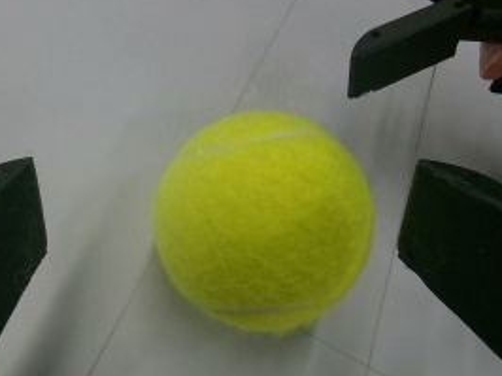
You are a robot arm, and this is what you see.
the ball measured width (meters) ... 0.061
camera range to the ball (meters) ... 0.099
